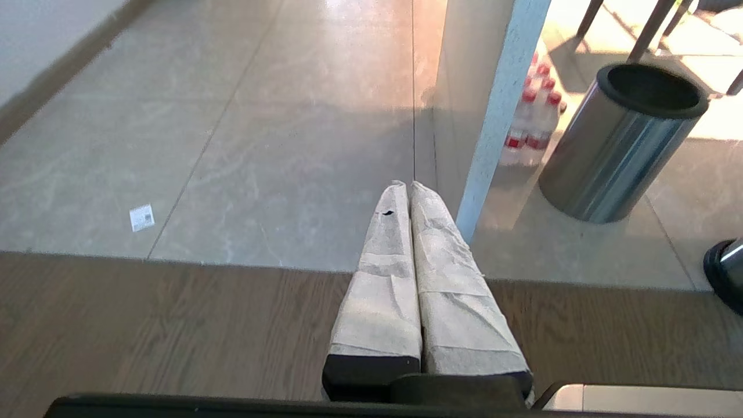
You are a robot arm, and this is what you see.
The span of the bin near (602,147) from edge to edge is 8.4 inches.
The distance between the lens and the bin near (602,147) is 32.5 inches.
The distance from the camera to the small white scrap is 38.6 inches.
From the lens, the dark wood flooring near (119,325) is about 31.2 inches away.
